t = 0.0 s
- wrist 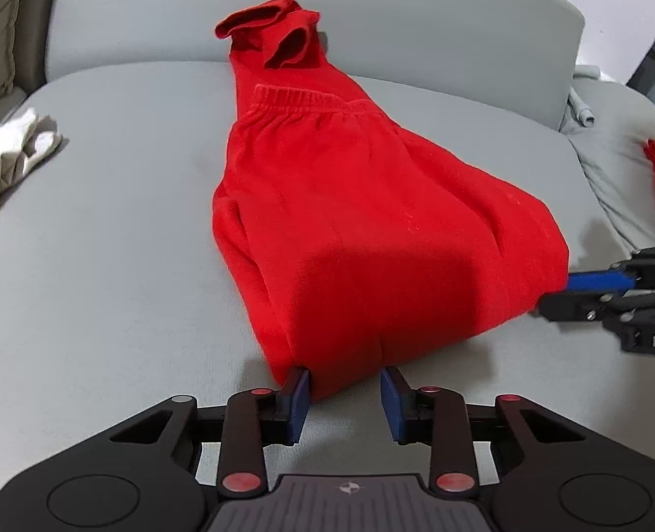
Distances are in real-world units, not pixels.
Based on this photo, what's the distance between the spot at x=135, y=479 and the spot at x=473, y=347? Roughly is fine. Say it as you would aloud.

nineteen centimetres

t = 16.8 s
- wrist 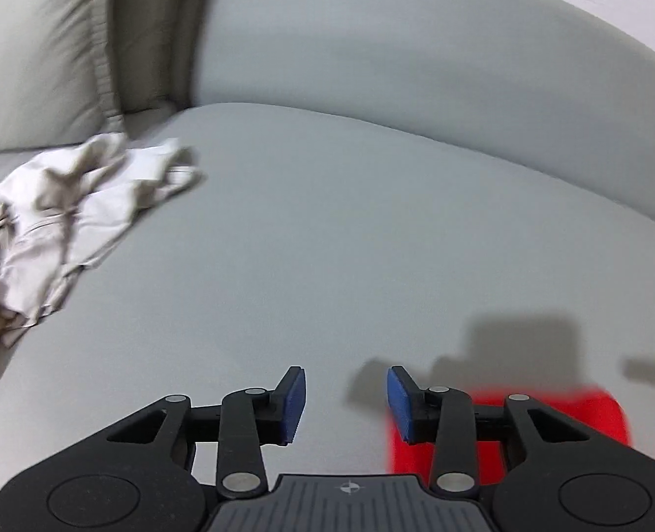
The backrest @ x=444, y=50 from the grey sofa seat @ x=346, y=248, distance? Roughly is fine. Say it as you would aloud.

thirty-three centimetres

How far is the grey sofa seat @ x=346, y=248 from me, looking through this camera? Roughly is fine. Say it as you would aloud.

twenty-eight centimetres

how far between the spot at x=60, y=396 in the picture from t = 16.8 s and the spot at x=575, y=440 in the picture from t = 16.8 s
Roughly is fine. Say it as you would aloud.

twenty-seven centimetres

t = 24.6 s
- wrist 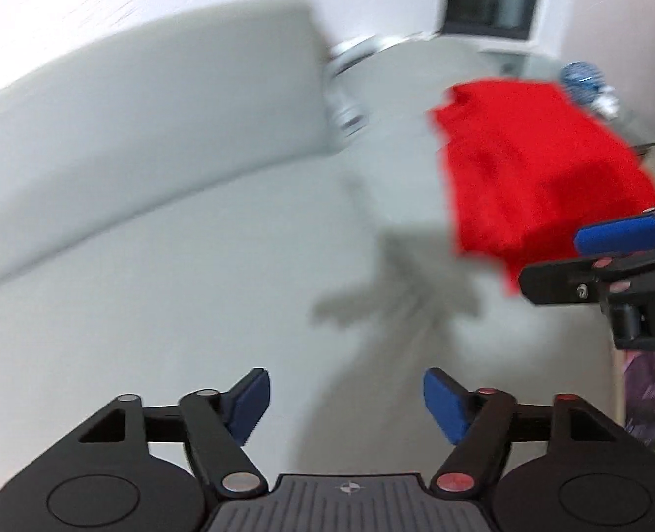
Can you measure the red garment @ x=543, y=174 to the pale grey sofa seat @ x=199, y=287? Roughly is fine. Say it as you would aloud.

thirty-five centimetres

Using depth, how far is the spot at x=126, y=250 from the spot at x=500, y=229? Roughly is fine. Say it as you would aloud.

forty-one centimetres

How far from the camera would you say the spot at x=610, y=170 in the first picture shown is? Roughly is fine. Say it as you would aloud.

thirty-nine centimetres

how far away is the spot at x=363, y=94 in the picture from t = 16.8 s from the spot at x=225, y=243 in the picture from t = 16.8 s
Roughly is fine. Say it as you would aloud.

thirty-two centimetres

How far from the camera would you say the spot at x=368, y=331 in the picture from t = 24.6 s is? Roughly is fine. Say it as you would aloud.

thirty-four centimetres

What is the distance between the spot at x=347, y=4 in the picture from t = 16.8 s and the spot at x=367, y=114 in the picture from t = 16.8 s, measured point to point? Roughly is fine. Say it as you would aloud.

sixteen centimetres

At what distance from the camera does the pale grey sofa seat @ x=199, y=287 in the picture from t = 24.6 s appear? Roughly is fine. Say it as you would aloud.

thirty-seven centimetres

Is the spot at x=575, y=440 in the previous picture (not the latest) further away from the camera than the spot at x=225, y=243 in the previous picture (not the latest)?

no

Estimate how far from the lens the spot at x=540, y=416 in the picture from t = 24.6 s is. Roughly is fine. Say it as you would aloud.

eight centimetres

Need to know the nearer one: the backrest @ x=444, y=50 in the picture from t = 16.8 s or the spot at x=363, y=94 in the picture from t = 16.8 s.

the backrest @ x=444, y=50 in the picture from t = 16.8 s

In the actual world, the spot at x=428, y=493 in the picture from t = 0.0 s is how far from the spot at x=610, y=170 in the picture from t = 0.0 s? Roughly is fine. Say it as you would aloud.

fifty-four centimetres

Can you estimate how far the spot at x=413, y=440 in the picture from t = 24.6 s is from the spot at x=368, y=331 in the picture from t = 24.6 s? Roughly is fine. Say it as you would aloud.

eleven centimetres

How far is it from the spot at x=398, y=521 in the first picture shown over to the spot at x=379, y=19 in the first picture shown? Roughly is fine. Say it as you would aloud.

fifty-four centimetres

